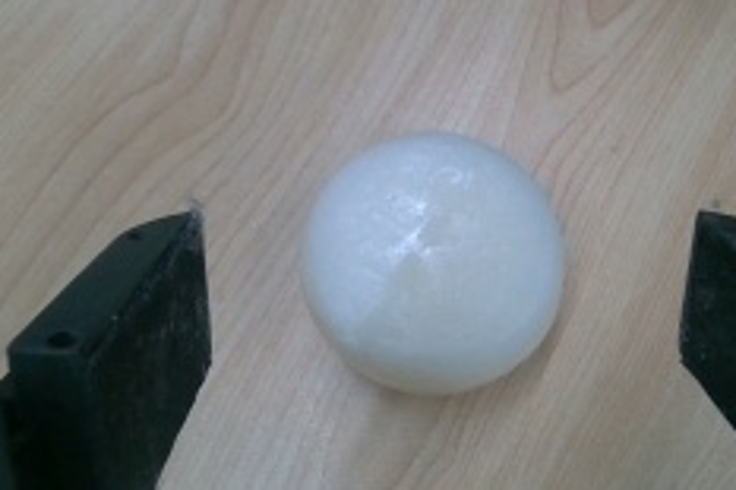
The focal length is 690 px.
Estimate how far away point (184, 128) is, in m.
0.22
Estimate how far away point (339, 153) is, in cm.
21.4
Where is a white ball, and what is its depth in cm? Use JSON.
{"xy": [434, 238], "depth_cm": 16.2}
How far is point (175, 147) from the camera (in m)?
0.22
